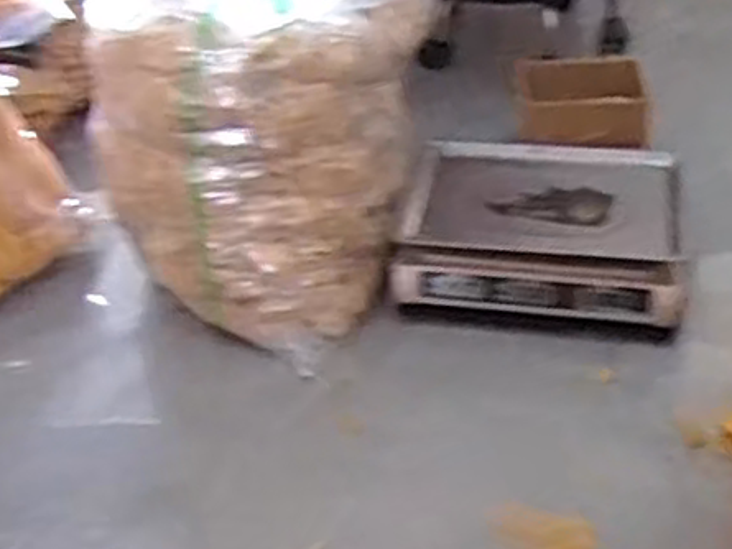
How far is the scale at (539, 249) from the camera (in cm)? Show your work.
Edge pixels: (396, 232), (686, 262)
Physical size ≈ 35.1 cm
Size in the image = √((686 - 396)² + (262 - 232)²) = 292 px
Focal length ≈ 1140 px
Distance = focal length × physical size / size in the image = 1140 × 35.1 / 292 = 137.0 cm
